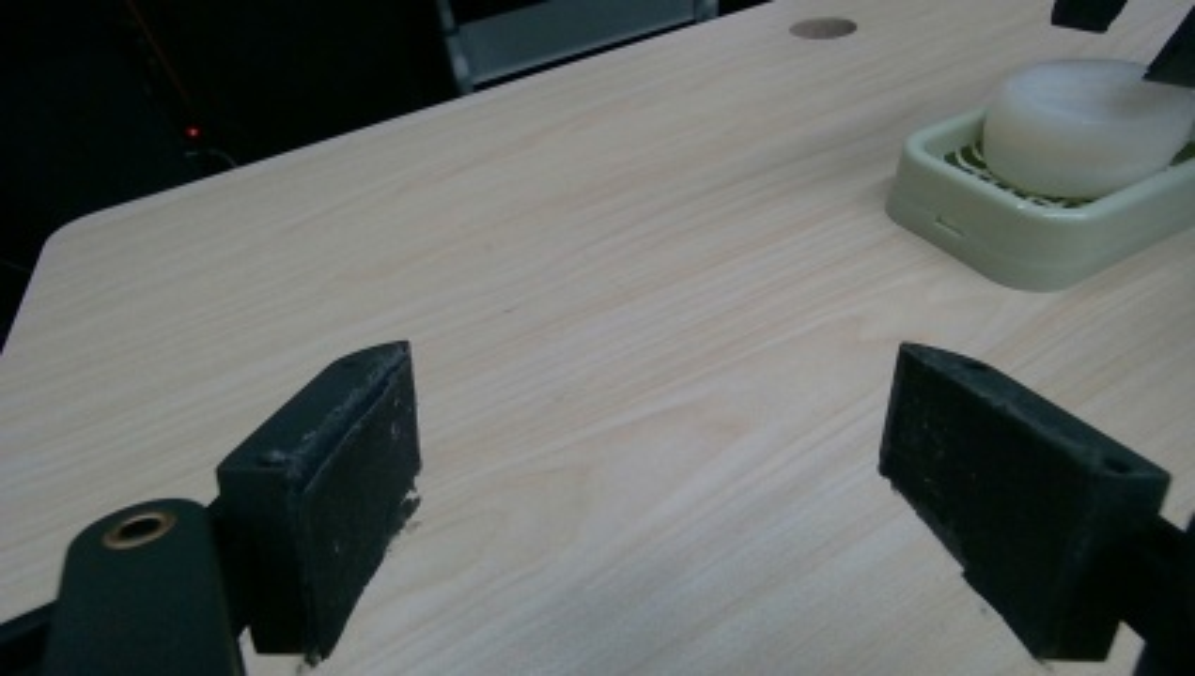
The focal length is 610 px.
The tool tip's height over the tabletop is 9.1 centimetres.
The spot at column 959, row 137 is 2.7 centimetres above the tabletop.
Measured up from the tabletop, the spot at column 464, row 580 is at 0.0 centimetres.
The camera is 17.6 centimetres above the tabletop.
